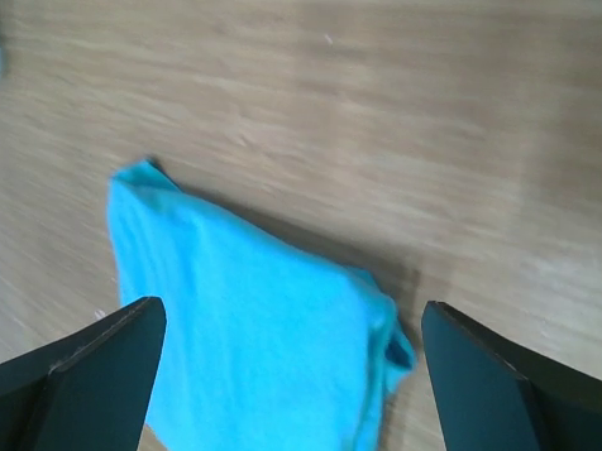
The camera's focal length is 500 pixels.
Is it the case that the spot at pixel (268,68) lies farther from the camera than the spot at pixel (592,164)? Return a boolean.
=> true
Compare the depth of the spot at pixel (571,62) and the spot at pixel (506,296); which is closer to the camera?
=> spot at pixel (571,62)
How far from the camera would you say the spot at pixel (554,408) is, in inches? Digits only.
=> 2.8
